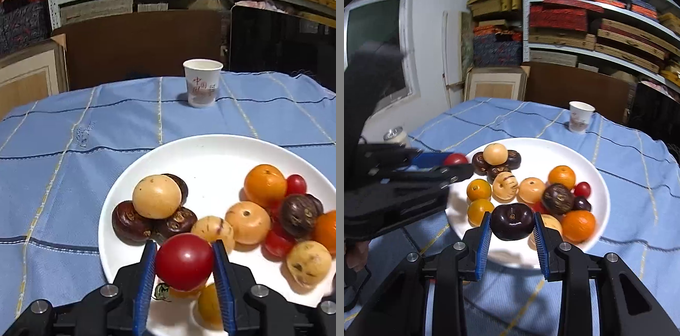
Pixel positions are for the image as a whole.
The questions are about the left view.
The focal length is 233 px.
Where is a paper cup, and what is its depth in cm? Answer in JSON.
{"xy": [201, 83], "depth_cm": 38.4}
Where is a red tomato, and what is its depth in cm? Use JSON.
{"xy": [184, 262], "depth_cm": 10.3}
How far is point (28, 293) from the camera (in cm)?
17.8
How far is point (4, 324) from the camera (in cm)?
15.1
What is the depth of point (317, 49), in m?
1.025
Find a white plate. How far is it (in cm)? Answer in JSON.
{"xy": [217, 153], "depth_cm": 29.2}
